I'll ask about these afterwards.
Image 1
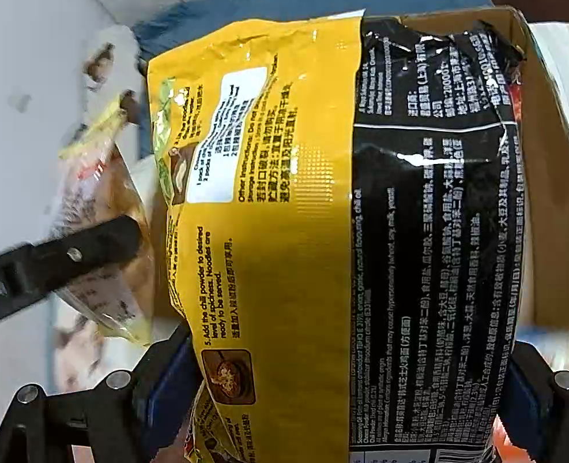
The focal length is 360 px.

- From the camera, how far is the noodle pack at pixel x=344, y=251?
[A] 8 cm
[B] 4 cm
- [A]
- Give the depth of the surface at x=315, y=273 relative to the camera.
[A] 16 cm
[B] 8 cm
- [B]
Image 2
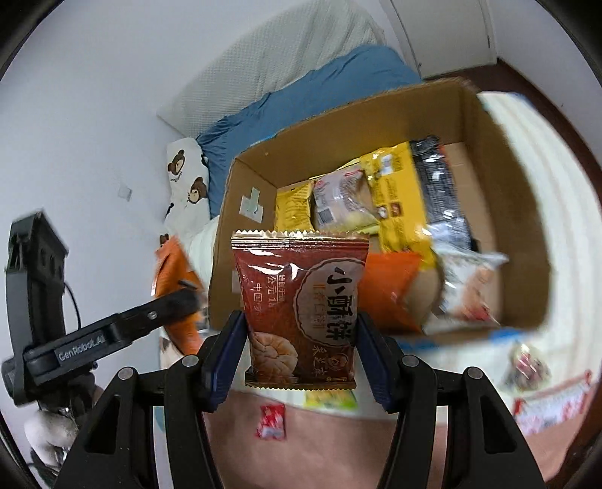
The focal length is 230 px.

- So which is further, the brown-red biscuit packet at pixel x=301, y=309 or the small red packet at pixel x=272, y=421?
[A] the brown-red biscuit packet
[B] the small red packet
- [B]
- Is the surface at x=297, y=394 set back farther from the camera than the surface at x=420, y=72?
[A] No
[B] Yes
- [A]
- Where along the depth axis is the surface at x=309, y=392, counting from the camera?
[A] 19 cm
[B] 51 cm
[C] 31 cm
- [C]
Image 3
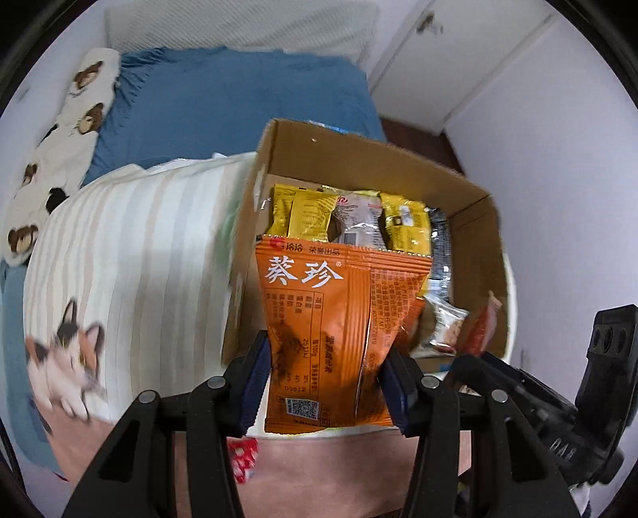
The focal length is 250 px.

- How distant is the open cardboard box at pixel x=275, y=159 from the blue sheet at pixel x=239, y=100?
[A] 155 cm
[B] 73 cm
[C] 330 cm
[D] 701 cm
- [B]
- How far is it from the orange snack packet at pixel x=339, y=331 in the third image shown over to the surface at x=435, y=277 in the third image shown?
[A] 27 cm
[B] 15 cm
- [A]
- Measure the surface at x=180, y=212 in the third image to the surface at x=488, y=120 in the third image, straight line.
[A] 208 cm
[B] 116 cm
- [A]
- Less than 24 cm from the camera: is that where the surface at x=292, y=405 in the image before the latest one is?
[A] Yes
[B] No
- [B]
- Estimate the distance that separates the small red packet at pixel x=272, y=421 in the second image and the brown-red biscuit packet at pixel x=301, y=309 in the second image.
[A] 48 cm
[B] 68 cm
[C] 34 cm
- [C]
